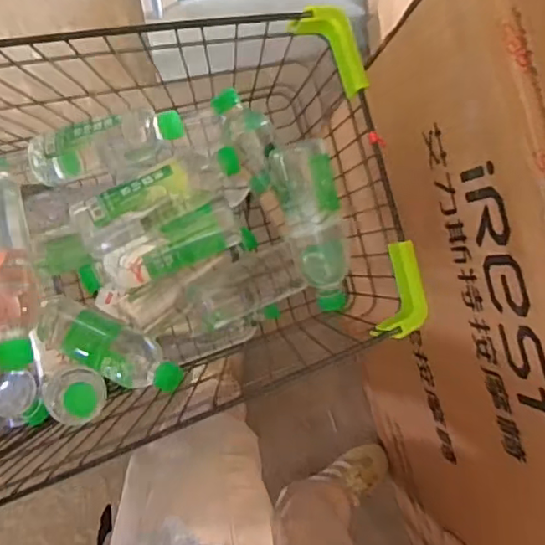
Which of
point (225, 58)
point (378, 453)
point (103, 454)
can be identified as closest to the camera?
point (103, 454)

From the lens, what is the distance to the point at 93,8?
1.219m

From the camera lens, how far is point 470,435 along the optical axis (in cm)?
81.0

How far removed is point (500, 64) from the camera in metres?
0.518

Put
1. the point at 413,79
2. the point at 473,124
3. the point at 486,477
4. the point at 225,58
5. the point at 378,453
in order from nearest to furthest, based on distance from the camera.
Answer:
1. the point at 473,124
2. the point at 413,79
3. the point at 486,477
4. the point at 225,58
5. the point at 378,453

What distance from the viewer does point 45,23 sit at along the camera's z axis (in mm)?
1219

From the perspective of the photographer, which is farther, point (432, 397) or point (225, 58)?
point (225, 58)

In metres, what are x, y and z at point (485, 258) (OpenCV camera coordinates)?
(0.220, -0.015, 0.635)

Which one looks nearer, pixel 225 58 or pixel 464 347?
pixel 464 347

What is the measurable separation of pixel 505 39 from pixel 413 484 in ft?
2.904

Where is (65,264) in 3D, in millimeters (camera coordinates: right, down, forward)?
(-268, -10, 744)

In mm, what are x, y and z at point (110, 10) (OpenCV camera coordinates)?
(-345, -555, 1228)

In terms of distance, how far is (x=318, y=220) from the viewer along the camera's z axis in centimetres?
68.6

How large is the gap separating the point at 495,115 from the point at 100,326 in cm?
49.5

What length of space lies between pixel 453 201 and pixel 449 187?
1.5 cm

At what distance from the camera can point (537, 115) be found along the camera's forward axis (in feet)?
1.641

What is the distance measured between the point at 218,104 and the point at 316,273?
0.229m

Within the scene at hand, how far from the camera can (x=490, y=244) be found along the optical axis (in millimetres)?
619

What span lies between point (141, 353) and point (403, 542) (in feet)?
3.012

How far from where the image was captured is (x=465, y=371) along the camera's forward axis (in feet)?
2.484

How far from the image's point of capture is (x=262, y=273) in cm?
76.9

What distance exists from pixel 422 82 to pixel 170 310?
1.322ft
